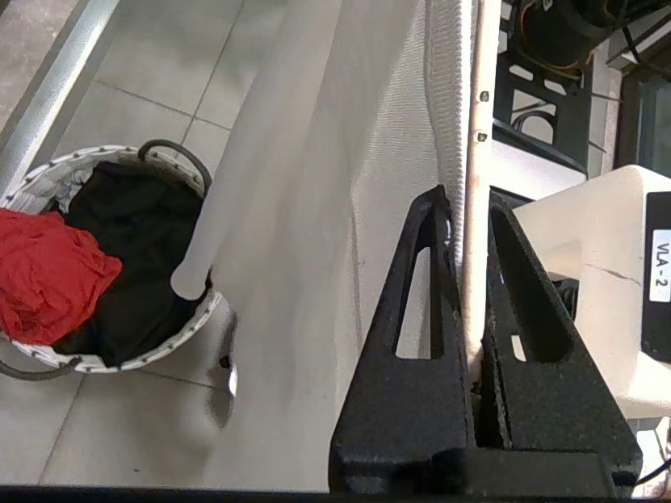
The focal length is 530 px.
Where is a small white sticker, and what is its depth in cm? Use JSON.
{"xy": [660, 290], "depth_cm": 27.3}
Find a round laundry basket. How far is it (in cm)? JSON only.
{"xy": [46, 185], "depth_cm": 84.1}
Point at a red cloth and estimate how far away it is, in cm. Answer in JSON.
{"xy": [35, 257], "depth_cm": 77.2}
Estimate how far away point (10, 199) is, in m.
0.803
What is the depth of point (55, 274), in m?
0.785
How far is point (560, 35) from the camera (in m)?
0.568
